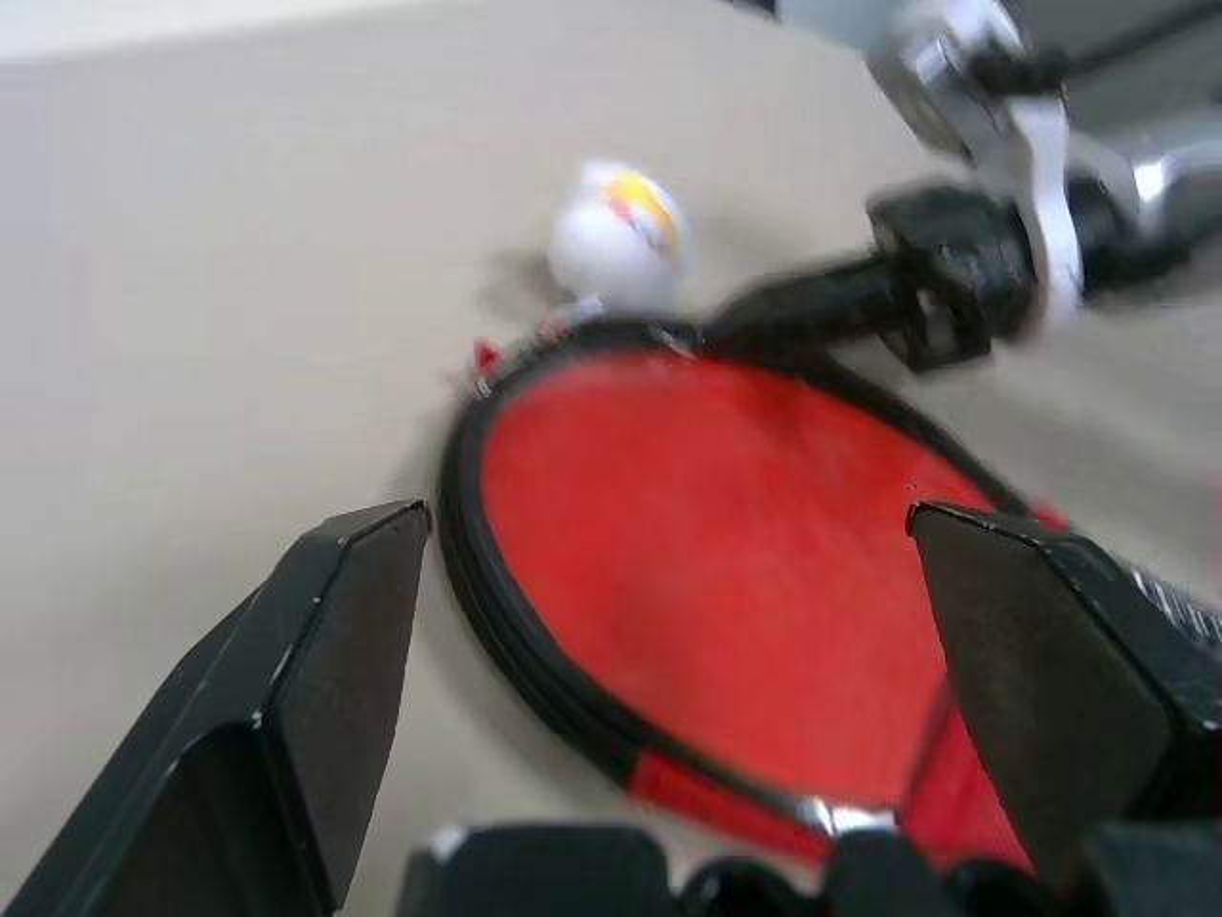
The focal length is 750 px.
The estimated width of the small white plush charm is 5.4 centimeters.
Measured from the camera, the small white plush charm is 27.1 centimeters away.
